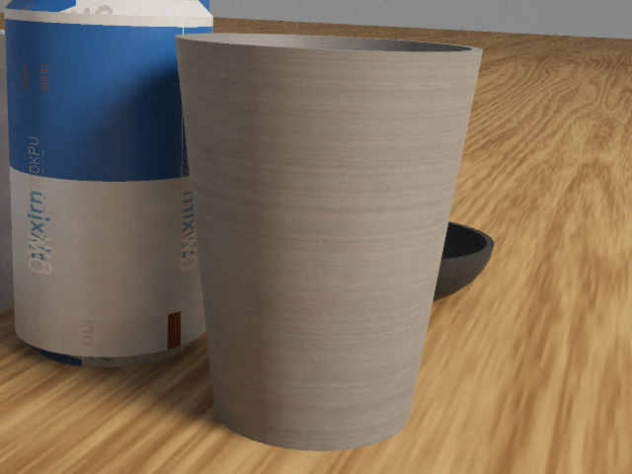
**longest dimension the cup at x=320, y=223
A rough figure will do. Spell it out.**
thirteen centimetres

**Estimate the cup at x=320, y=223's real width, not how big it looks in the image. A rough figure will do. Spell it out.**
seven centimetres

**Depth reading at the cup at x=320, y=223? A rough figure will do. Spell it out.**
twenty-five centimetres

